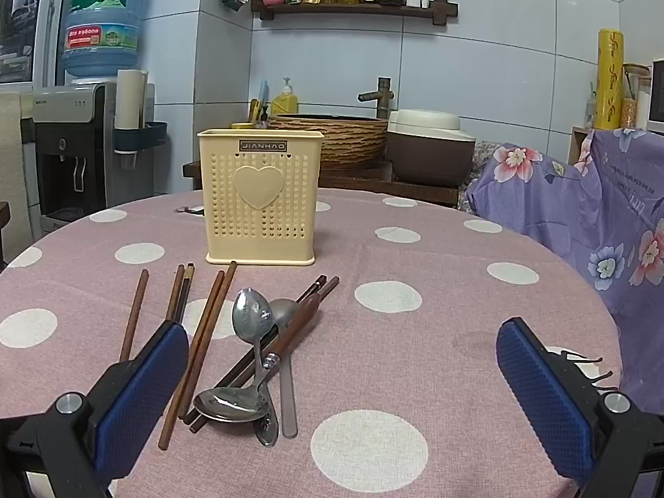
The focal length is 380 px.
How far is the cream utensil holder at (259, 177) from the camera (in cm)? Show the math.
Real size ≈ 12.9 cm
Opposite edges: (203, 195), (315, 198)
Size in pixels = √((315 − 203)² + (198 − 195)²) = 112 px
Distance = focal length × real size / size in pixels = 380 × 12.9 / 112 = 43.8 cm
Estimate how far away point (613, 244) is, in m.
0.842
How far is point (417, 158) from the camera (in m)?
0.923
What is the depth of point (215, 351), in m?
0.282
